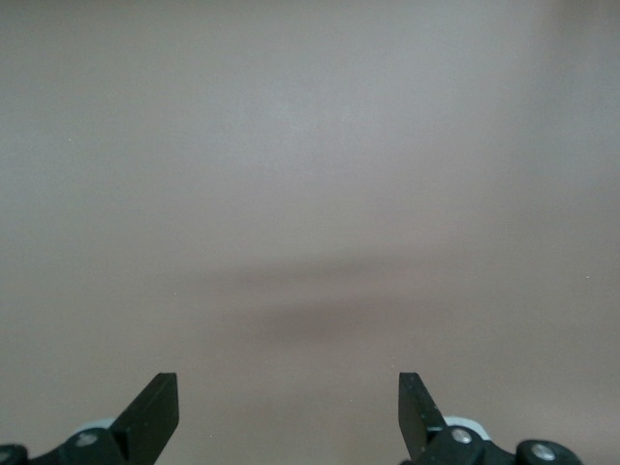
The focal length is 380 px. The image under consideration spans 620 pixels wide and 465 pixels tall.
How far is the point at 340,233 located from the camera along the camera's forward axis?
1.946 ft

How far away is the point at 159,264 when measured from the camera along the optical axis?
23.60 inches

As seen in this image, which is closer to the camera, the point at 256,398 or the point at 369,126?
the point at 369,126

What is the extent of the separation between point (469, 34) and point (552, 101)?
0.16 meters

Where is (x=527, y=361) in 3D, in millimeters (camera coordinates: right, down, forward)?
(361, 211, 627)

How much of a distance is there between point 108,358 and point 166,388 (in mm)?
582

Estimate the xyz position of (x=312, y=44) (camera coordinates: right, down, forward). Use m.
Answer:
(-0.001, -0.284, 0.550)

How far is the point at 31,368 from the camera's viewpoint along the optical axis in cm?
62.4

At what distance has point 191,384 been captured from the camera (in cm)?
63.0

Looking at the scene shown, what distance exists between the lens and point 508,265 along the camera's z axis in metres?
0.60

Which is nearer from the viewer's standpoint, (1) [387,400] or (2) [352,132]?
(2) [352,132]

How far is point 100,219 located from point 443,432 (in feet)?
2.01

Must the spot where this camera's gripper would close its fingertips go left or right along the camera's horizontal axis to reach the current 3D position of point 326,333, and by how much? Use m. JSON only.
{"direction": "right", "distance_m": 0.033}

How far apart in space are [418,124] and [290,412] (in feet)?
1.69

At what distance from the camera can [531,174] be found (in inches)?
22.87

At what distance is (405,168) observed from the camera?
57.8cm

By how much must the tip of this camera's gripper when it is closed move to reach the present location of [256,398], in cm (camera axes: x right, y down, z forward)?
(-8.6, 21.2, 47.0)

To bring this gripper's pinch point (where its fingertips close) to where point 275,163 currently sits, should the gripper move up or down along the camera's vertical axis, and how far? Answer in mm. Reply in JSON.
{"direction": "up", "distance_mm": 175}

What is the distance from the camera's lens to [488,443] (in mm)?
101

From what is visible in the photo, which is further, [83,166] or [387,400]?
[387,400]

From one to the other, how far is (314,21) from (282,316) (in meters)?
0.45

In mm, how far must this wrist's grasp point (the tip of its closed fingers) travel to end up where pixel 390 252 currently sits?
456

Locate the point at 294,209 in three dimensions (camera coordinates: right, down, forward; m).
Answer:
(-0.030, -0.042, 0.587)

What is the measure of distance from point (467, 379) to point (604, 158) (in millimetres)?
413

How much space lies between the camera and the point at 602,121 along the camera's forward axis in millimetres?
569
